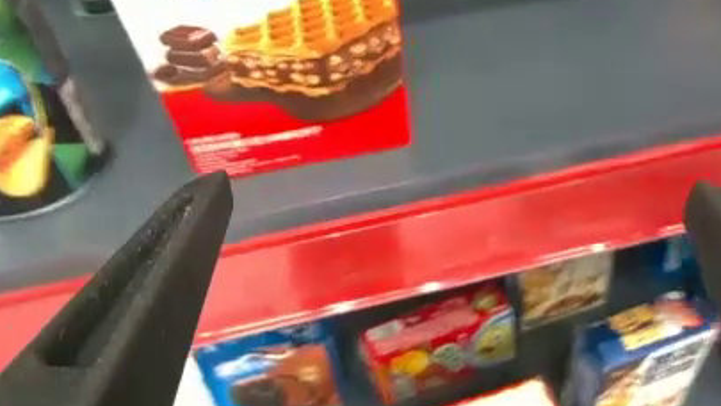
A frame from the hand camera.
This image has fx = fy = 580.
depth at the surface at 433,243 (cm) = 24.2
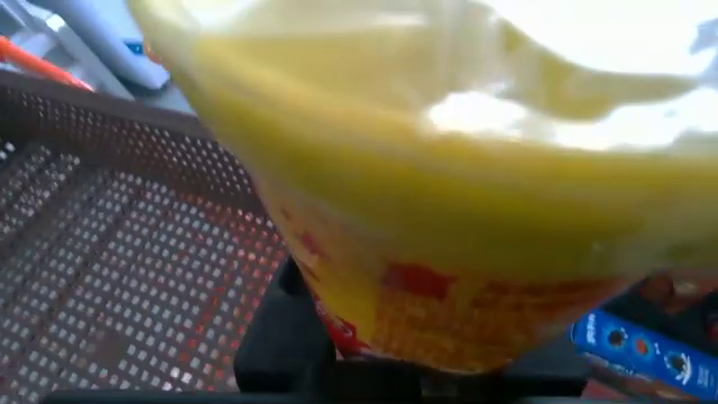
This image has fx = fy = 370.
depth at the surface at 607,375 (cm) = 39.6
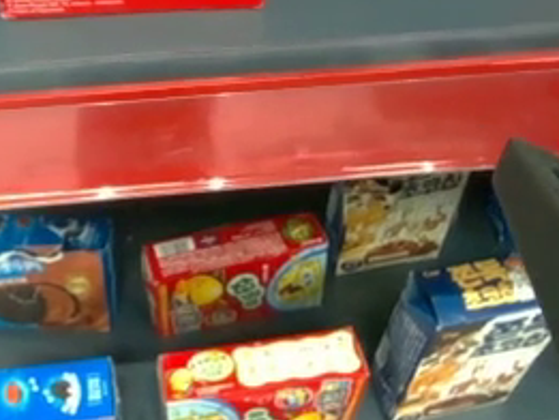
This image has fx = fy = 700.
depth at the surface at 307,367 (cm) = 51.1
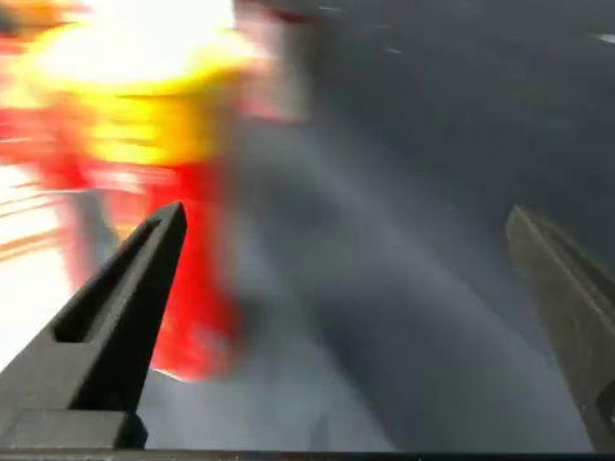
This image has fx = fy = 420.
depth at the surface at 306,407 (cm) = 29.3
